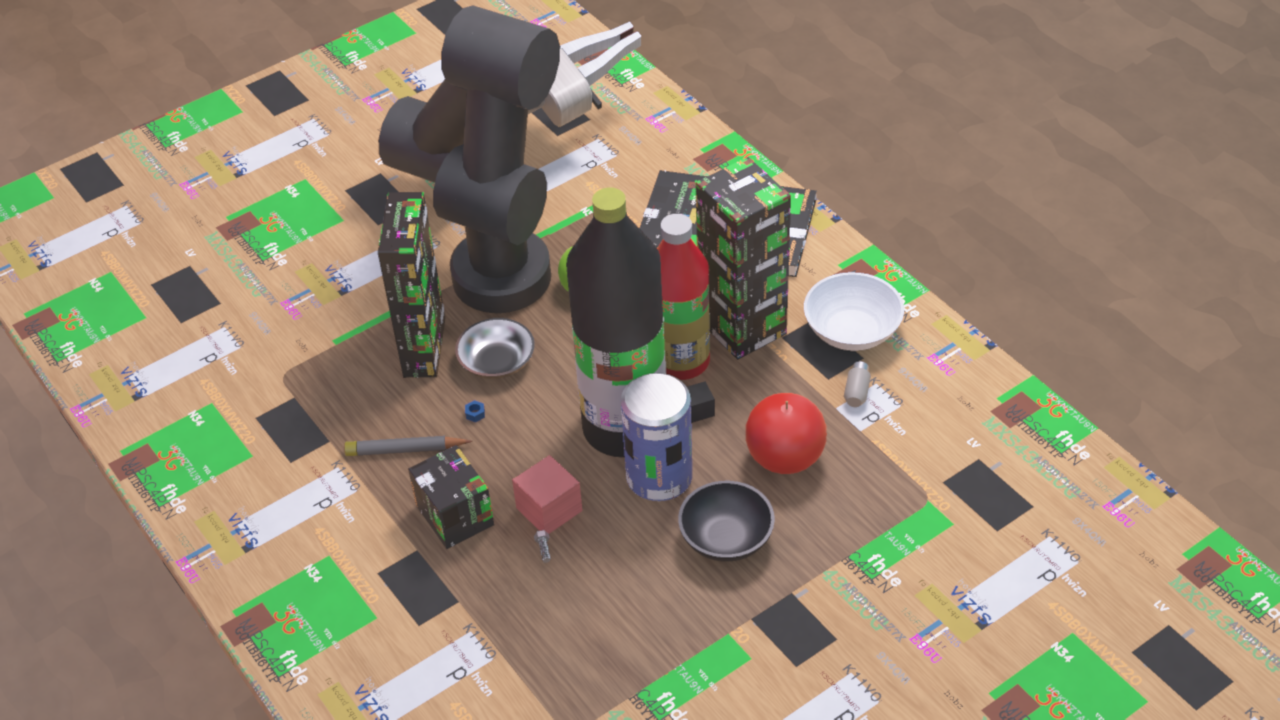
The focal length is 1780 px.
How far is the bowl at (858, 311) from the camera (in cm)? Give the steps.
Physical span ≈ 10.3 cm
Endpoints: (805, 311), (903, 311)
Span in pixels = 903 - 805 = 98 px
Depth = focal length * physical span / span in pixels = 1780 * 10.3 / 98 = 187.1 cm
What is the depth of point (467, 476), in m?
1.709
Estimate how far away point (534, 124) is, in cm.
215.2
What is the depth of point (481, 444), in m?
1.814
